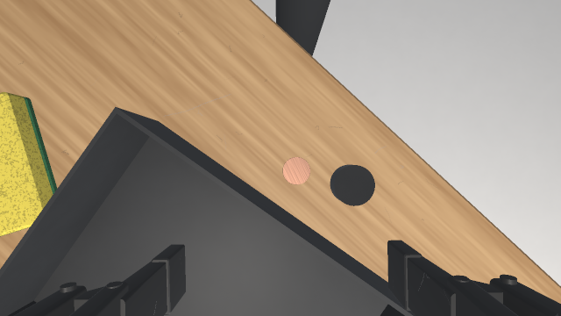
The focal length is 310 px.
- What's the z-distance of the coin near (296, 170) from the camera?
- Approximately 26.7 cm.
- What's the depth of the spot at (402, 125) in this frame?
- The spot at (402, 125) sits about 107.1 cm away.
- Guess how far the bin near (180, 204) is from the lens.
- Approximately 26.5 cm.
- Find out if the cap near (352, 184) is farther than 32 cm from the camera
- No
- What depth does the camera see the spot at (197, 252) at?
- Close to 26.5 cm.
